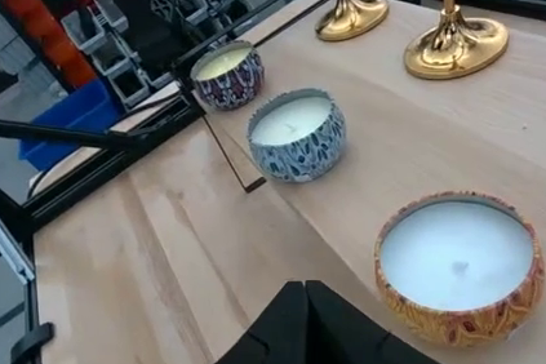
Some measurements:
Q: Horizontally in the image, is the blue patterned candle at (298, 124) on the left or the right of the orange-patterned candle at (458, 261)?
a. right b. left
A: b
Q: I'm curious, is the blue patterned candle at (298, 124) wider than 1 inch?
a. Yes b. No
A: a
Q: The orange-patterned candle at (458, 261) stays put; to reach it, must the blue patterned candle at (298, 124) move farther from the camera or closer to it?
a. closer b. farther
A: a
Q: Which way in the image, up or down, should the robot move the orange-patterned candle at (458, 261) to put it at the blue patterned candle at (298, 124)?
a. down b. up
A: b
